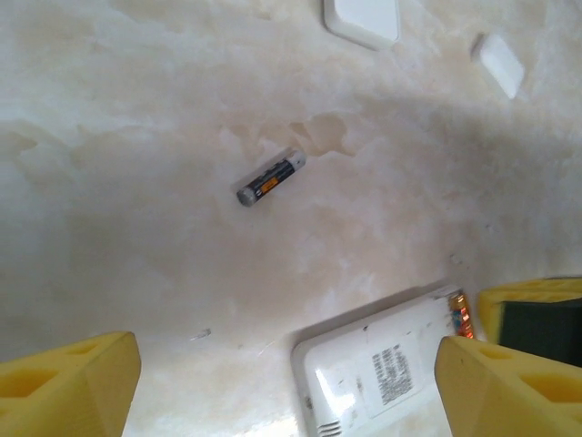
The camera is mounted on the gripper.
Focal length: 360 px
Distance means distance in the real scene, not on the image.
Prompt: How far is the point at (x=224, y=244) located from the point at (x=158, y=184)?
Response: around 41 mm

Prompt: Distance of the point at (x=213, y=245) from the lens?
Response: around 171 mm

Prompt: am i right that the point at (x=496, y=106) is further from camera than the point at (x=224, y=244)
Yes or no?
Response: yes

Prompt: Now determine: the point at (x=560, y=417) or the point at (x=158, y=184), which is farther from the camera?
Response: the point at (x=158, y=184)

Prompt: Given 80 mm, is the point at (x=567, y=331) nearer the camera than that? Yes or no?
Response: no

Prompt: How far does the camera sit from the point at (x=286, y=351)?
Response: around 179 mm

